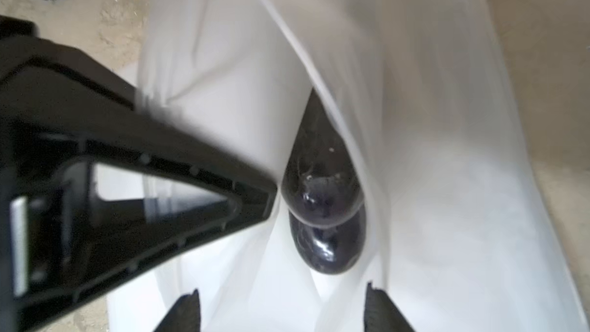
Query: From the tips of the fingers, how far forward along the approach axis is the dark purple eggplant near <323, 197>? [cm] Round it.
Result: 4 cm
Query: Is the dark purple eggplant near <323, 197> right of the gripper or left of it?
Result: right
